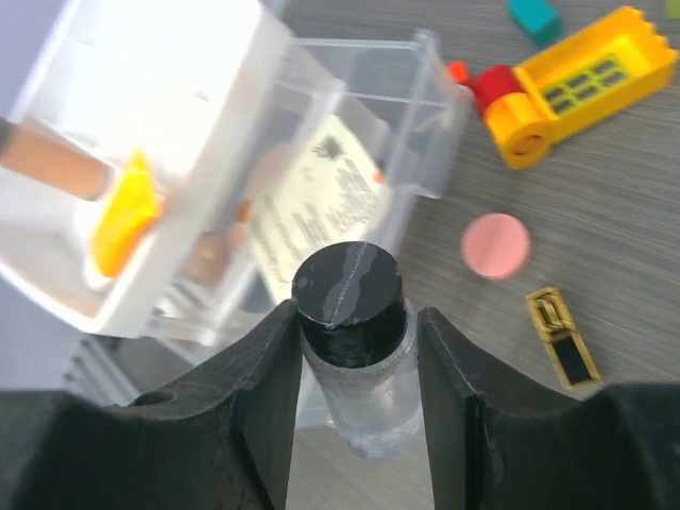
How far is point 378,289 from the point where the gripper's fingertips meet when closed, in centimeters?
3.3

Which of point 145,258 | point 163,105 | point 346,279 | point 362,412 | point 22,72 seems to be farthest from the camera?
point 22,72

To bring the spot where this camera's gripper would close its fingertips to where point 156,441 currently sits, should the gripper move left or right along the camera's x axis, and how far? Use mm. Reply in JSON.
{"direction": "left", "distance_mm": 25}

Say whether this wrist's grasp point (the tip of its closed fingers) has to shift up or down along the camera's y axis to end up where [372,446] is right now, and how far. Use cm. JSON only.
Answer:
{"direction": "down", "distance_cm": 4.9}

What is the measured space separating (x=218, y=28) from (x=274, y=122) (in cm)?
7.0

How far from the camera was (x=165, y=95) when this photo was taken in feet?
1.03

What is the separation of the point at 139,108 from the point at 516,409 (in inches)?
12.59

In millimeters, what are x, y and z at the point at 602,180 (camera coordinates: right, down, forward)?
(211, -60, 354)

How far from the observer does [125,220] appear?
284 mm

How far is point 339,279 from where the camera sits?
0.403 ft

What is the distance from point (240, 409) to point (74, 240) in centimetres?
37.9

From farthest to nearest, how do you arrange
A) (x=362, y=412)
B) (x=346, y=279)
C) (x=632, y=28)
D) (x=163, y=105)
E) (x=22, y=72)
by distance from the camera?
(x=22, y=72) → (x=632, y=28) → (x=163, y=105) → (x=362, y=412) → (x=346, y=279)

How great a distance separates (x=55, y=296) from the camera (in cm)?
30.3

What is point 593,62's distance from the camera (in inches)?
14.83

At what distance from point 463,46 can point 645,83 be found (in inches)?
7.35

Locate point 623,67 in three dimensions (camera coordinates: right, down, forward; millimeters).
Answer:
(234, -155, 363)

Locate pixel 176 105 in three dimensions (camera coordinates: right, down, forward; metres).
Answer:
(-0.106, -0.098, 0.308)

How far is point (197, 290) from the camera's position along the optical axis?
0.37m

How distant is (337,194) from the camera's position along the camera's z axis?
0.32 metres

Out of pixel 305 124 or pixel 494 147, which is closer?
pixel 305 124

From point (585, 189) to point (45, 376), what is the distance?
769 millimetres

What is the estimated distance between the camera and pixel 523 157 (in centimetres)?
37.7

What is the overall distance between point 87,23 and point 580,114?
0.38 meters

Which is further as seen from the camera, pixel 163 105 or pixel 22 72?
pixel 22 72

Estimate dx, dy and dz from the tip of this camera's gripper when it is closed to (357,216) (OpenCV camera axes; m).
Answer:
(0.005, -0.045, 0.155)

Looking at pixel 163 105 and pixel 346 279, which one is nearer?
pixel 346 279

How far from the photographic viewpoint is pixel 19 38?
1.766 feet
